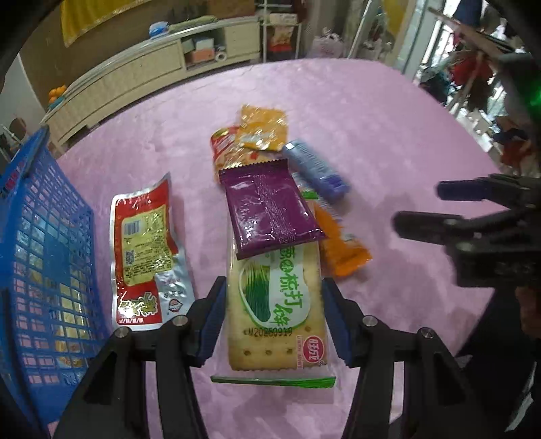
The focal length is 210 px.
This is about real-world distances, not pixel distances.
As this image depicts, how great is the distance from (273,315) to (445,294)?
19.1 centimetres

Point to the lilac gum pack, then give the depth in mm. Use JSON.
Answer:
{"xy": [316, 167], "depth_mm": 192}

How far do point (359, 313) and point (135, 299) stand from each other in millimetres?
171

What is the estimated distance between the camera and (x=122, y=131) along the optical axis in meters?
0.249

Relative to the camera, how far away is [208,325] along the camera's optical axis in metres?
0.078

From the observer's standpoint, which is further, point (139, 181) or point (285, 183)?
point (139, 181)

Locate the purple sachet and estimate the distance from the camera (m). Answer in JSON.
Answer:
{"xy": [269, 211], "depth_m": 0.123}

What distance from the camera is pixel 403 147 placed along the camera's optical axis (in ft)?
0.800

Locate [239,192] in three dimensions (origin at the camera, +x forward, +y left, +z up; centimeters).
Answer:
(13.3, 2.2, 2.2)

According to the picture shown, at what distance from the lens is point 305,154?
199 millimetres

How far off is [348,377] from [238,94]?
388 millimetres

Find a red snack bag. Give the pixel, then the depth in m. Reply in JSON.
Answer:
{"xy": [225, 151], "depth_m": 0.213}

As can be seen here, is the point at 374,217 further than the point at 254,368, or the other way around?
the point at 374,217

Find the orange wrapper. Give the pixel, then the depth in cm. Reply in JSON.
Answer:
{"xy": [341, 250], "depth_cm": 15.9}

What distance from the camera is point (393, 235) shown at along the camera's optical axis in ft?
0.598

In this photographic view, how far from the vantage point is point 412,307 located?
5.94 inches

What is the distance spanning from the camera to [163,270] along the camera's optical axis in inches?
6.09

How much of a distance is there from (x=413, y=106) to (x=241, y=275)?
472 millimetres

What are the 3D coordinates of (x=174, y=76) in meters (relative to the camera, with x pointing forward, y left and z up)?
(1.033, 0.691, 1.044)

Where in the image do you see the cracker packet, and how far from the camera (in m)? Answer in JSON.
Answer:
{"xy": [275, 304], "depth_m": 0.105}

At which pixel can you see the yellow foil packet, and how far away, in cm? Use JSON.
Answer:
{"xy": [264, 129], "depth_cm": 22.4}

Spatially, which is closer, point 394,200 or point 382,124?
point 394,200

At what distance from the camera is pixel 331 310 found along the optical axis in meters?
0.092
